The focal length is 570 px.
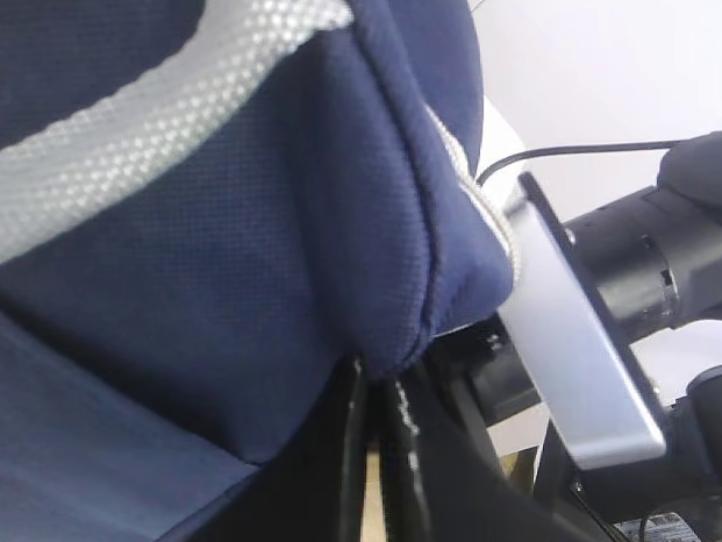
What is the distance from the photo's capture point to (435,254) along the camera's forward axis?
10.0cm

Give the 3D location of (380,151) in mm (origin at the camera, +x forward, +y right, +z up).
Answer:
(92, 3, 19)

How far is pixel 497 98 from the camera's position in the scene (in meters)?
0.878

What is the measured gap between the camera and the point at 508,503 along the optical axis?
0.232 ft

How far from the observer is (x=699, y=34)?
0.718m

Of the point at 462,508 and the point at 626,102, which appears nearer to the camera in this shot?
the point at 462,508

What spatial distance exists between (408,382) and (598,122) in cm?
85.5

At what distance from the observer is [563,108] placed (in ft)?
2.807

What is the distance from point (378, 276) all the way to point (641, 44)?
0.806 meters

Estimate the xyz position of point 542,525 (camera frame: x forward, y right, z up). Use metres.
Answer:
(0.066, 0.020, -0.028)

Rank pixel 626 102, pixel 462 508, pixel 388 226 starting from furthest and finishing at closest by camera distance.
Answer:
pixel 626 102 > pixel 388 226 > pixel 462 508

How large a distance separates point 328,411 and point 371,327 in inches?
0.77

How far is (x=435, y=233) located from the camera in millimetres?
99

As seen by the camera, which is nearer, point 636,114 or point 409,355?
point 409,355

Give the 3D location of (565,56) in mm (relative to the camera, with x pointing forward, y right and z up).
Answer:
(806, 290, 305)

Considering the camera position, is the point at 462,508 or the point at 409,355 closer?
the point at 462,508

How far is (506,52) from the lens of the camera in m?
0.836

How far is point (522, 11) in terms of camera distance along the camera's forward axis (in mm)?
793

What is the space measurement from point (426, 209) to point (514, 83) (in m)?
0.835

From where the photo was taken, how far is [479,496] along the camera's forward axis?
0.237 feet

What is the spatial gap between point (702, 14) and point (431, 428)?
0.818m

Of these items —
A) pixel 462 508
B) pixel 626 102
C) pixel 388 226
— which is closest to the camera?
pixel 462 508

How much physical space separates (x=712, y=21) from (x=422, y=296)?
804 mm
